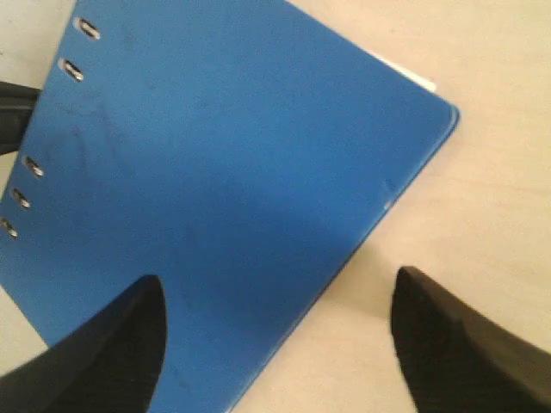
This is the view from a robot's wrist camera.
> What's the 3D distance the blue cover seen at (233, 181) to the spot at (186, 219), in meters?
Roughly 0.026 m.
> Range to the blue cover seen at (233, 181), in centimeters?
Roughly 14.3 cm.
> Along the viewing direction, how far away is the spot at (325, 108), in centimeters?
Roughly 12.5 cm.
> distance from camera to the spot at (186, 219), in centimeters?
Roughly 15.4 cm.
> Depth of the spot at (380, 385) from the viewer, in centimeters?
Roughly 8.9 cm.
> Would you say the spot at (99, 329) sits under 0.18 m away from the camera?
Yes.
